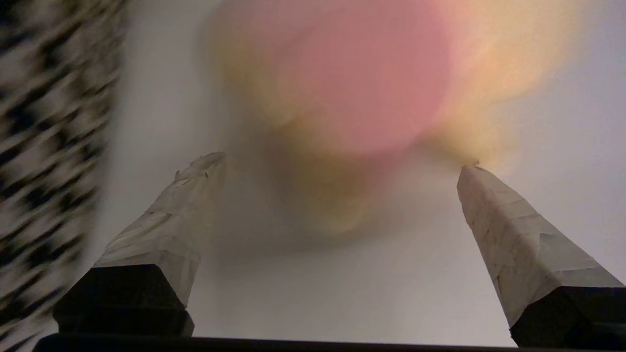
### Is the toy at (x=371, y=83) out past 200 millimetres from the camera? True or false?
False.

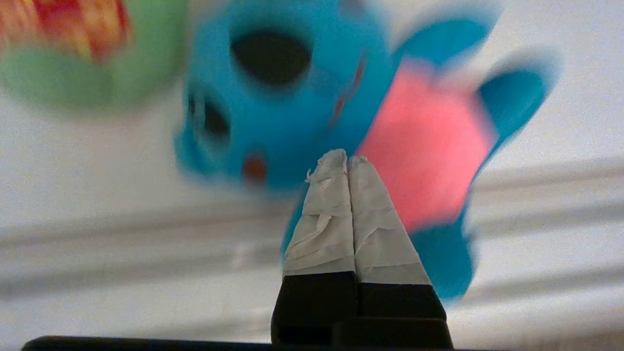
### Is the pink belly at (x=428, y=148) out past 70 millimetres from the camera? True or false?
True.

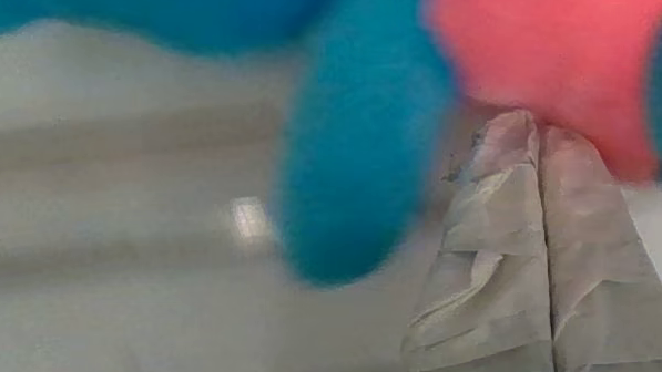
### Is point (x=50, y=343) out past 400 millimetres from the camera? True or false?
False.

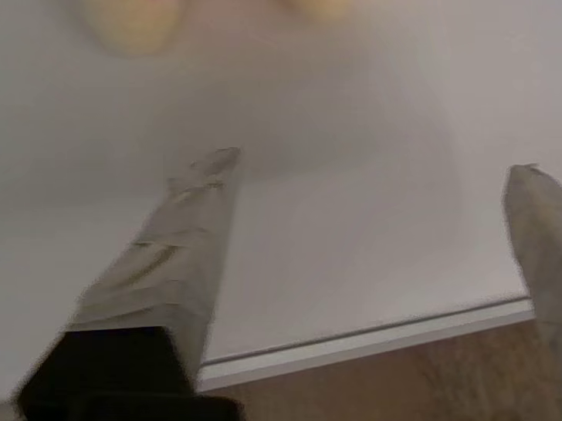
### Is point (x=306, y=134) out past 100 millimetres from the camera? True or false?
True.

